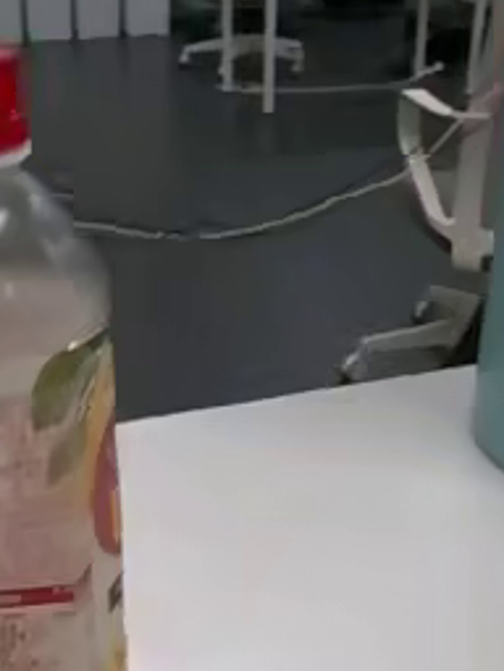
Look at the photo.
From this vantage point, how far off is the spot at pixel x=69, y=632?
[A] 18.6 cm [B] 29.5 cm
[B] 29.5 cm
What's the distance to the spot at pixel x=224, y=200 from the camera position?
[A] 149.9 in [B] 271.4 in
[A] 149.9 in
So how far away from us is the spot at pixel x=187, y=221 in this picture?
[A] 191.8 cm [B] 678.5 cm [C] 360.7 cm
[C] 360.7 cm
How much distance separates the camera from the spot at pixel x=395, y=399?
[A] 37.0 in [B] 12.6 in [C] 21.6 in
[C] 21.6 in
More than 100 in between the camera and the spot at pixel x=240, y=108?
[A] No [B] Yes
[B] Yes
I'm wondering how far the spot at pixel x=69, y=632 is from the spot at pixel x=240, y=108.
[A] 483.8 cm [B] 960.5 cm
[A] 483.8 cm
